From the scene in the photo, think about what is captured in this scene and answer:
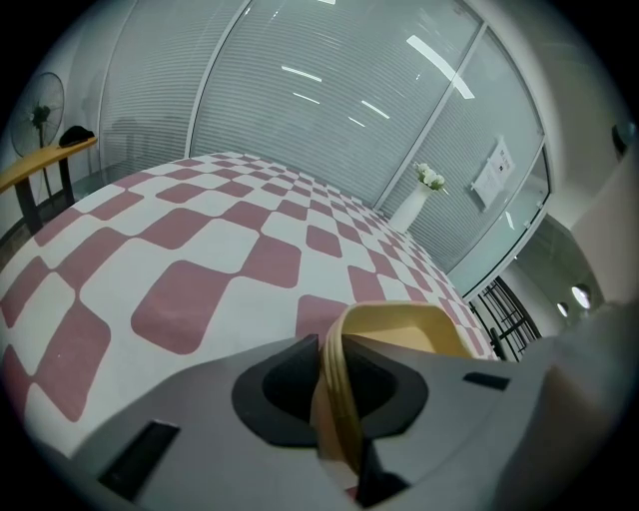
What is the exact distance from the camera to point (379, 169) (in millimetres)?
680

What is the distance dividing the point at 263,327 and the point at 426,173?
718 millimetres

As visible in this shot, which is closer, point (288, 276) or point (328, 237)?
point (288, 276)

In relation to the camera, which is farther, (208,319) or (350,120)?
(350,120)

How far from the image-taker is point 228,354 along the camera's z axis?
0.289ft

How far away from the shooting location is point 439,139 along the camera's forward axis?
551 mm

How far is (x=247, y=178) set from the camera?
354mm

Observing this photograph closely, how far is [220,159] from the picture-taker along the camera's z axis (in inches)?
15.62

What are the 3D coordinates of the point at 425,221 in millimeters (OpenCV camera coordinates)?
(694, -248, 871)

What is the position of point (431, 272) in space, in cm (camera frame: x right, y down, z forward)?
(36.5, 4.9, 43.2)

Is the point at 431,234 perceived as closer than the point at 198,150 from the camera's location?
No

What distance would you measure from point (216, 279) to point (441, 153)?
1.084 metres

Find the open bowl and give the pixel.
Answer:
(399, 324)

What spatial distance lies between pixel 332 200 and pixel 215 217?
16.72 inches

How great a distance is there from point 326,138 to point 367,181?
11.69 inches

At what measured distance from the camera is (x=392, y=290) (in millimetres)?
249

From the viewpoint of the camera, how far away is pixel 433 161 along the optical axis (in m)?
0.632

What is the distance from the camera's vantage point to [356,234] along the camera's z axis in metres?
0.376
